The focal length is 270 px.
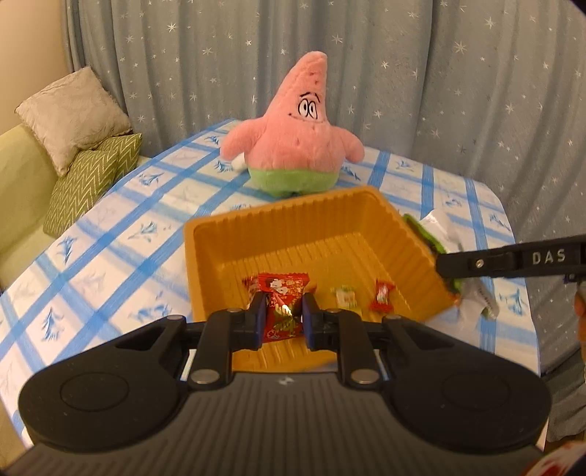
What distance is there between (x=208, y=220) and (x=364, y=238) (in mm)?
227

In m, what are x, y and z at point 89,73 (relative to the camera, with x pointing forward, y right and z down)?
(0.877, -0.930, -0.753)

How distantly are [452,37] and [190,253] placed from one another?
73.2 centimetres

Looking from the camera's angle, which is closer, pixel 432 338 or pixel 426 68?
pixel 432 338

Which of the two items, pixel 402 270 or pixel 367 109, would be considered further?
pixel 367 109

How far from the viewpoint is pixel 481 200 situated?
0.512 m

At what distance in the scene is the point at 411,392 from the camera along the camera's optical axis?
50mm

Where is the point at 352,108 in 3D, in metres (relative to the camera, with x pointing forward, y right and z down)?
(0.680, 0.185, -0.339)

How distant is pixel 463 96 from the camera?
1.737 feet

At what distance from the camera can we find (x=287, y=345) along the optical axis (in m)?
0.277

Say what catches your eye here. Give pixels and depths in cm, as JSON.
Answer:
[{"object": "red candy wrapper", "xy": [281, 306], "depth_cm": 14.9}, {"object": "grey curtain", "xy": [403, 73], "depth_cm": 50.3}, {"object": "orange tray", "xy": [220, 234], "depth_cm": 34.3}, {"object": "blue checked cloth", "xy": [121, 256], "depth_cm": 36.4}, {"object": "small red candy", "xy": [381, 297], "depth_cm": 30.9}, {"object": "pink star-shaped plush toy", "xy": [297, 143], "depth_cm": 39.3}]

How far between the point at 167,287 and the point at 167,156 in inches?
15.18

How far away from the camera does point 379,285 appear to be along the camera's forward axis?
1.048 ft

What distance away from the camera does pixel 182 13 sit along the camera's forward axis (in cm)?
62.9

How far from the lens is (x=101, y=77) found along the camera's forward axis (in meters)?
0.924

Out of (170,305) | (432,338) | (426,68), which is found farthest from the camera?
(426,68)

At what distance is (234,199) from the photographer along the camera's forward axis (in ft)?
1.547

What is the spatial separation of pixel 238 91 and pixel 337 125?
0.325 meters
